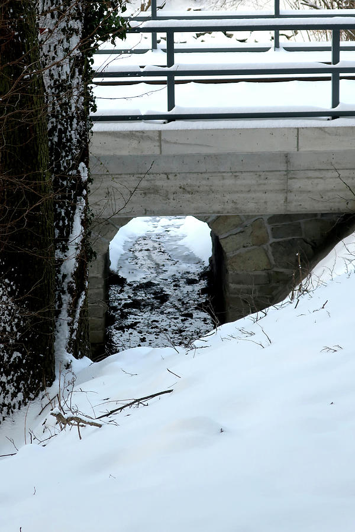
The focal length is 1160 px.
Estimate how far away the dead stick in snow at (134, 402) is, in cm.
550.8
